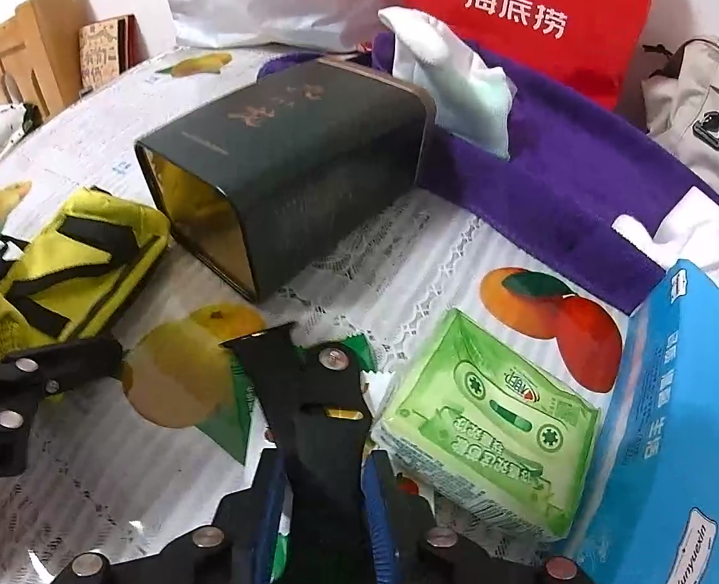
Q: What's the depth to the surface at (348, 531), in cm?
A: Approximately 10 cm
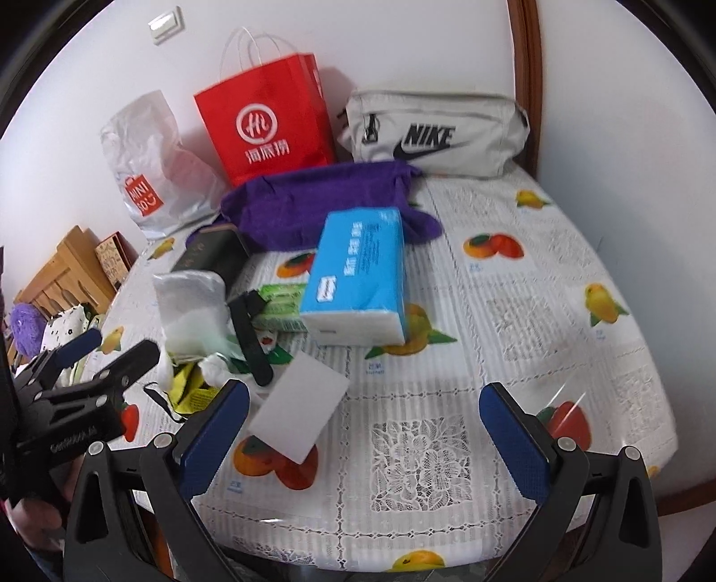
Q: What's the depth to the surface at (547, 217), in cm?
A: Approximately 36 cm
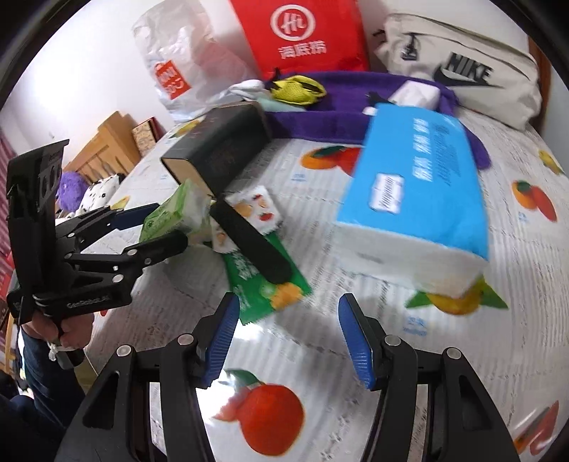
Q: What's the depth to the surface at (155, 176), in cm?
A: Approximately 33 cm
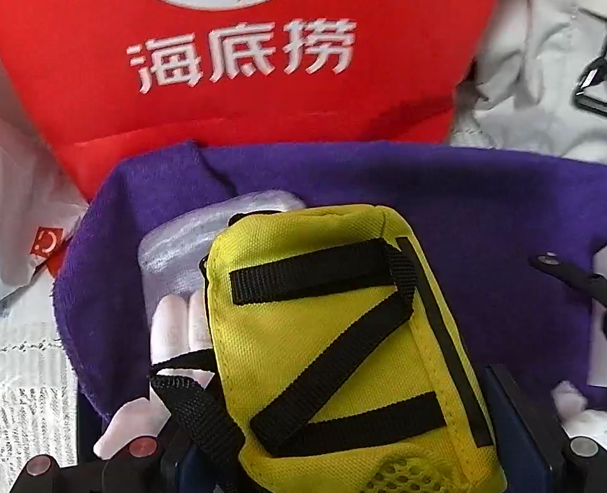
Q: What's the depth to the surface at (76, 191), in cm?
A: Approximately 22 cm
